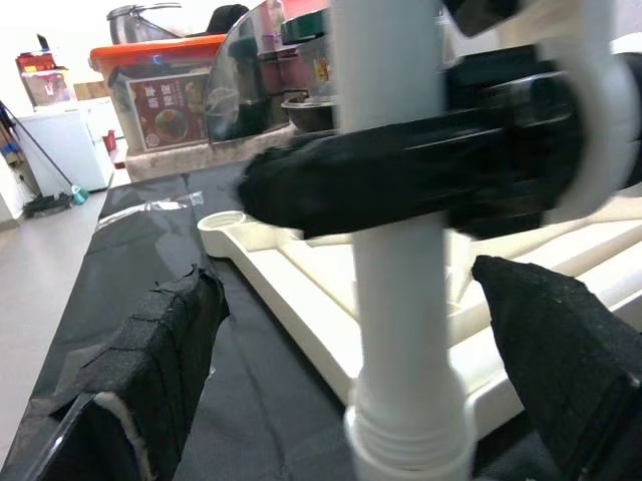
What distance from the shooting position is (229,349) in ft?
1.027

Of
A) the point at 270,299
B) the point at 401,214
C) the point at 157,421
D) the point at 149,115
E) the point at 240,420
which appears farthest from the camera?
the point at 149,115

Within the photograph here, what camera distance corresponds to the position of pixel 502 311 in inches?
3.73

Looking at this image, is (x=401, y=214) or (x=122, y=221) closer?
(x=401, y=214)

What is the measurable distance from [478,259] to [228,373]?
23.0cm

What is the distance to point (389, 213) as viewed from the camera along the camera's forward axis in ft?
0.325

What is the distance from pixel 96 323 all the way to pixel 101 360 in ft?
1.165

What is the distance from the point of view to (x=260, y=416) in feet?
0.821

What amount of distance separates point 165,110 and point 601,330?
1194 mm

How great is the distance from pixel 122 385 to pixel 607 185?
0.386ft

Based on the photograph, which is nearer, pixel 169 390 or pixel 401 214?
pixel 169 390

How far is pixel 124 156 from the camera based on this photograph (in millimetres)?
1102

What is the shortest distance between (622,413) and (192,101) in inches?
47.27

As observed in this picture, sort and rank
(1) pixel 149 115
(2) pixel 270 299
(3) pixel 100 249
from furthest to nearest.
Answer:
(1) pixel 149 115 > (3) pixel 100 249 > (2) pixel 270 299

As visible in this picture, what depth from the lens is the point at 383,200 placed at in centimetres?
9.7

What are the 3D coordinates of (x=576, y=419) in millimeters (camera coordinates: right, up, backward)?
(43, -30, -69)

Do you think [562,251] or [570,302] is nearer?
[570,302]

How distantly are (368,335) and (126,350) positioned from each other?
82 millimetres

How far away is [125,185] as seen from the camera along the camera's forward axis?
82.9 centimetres

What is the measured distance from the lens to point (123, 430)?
0.202ft

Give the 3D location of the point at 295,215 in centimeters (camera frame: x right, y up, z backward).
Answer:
(-0.6, 0.6, -9.8)

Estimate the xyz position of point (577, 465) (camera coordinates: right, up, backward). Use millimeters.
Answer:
(44, -39, -70)

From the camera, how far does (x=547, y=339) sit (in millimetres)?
77
